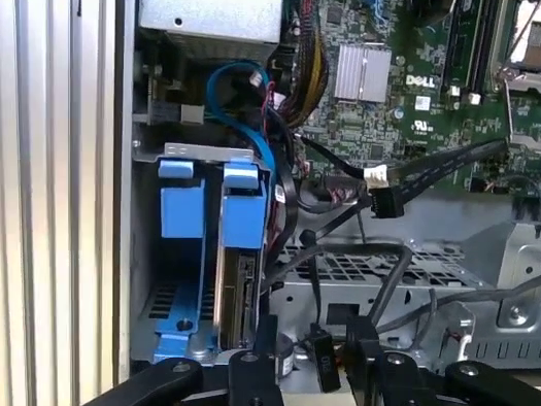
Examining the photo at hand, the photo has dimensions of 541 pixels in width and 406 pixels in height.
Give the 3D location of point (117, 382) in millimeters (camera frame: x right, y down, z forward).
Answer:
(-79, 93, 210)

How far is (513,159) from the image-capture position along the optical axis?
0.370 m

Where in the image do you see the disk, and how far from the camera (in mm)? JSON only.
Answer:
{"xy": [231, 295], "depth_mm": 214}

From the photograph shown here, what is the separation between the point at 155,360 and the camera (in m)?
0.217

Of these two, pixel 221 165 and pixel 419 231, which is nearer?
pixel 221 165

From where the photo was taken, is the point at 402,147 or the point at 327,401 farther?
the point at 402,147

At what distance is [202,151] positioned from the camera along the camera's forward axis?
202 mm

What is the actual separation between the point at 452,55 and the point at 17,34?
1.144ft

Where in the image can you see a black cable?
(380, 200)

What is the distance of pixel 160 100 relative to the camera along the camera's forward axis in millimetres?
216

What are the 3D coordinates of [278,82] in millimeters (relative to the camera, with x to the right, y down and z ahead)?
(6, -91, 310)

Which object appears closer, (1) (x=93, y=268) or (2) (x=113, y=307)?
(2) (x=113, y=307)

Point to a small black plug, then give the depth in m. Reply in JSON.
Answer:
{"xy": [322, 353], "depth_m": 0.164}

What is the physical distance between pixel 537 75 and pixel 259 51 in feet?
0.908

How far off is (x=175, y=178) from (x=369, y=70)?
20.0cm

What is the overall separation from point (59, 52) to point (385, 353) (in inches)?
13.13

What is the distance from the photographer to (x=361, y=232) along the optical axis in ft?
1.157

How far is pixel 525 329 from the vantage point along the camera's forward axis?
0.314 m

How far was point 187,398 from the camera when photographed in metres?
0.101

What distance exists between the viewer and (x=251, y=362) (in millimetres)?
109
